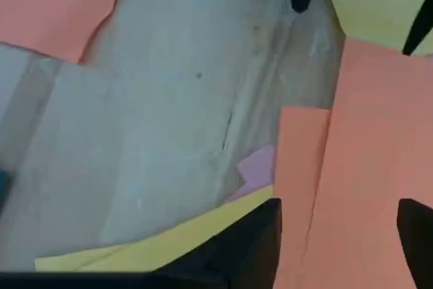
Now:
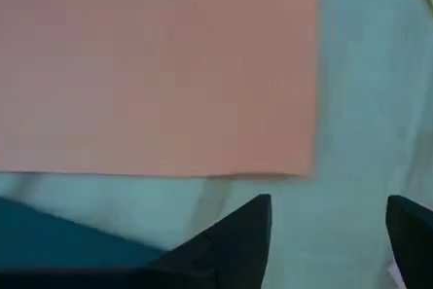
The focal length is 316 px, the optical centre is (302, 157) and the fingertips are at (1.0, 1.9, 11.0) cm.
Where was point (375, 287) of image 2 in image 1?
[221, 185]
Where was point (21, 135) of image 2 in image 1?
out of view
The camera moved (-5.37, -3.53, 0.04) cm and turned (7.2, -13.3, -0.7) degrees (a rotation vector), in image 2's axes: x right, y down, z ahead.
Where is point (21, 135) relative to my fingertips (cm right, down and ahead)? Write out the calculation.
In image 1: out of view, so can't triangulate
Estimated depth ≈ 20.1 cm
Right of the camera ≈ -18.1 cm
Down from the camera ≈ -1.4 cm
From the fingertips = (right, down, depth) − fingertips = (-18.1, -1.4, 20.1) − (1.0, 1.9, 11.0) = (-19.1, -3.3, 9.1) cm
Between the fingers? no
